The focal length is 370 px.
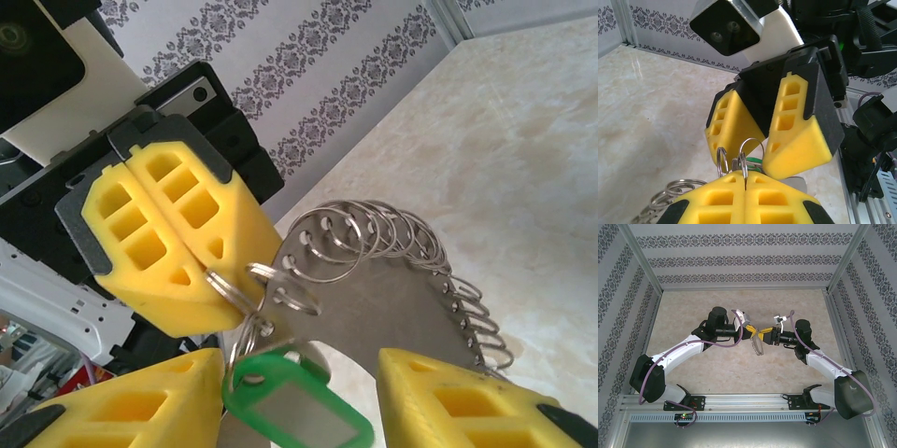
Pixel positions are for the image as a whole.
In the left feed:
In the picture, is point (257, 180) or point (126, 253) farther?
point (257, 180)

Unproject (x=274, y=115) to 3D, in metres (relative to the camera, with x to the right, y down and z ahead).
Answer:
(-0.050, -0.227, 0.739)

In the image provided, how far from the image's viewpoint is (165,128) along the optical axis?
4.99 inches

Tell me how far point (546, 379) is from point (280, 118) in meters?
0.63

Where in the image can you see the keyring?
(392, 299)

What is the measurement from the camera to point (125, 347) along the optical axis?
43.6 cm

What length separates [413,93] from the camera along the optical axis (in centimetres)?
72.6

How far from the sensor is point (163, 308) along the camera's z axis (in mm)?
101

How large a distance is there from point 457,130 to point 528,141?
12.7 centimetres

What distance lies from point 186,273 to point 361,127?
74.6cm

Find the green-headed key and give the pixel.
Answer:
(298, 407)

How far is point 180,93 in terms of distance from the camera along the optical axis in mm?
153

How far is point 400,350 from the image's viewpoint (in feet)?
0.29

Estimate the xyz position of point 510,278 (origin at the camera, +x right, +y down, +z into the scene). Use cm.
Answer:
(18.7, 4.5, 32.2)

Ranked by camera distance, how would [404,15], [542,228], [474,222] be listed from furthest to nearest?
[404,15], [474,222], [542,228]

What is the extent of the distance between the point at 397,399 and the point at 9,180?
0.783 ft

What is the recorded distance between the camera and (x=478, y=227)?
0.39m

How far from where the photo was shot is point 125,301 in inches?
4.06

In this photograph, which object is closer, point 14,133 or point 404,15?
point 14,133
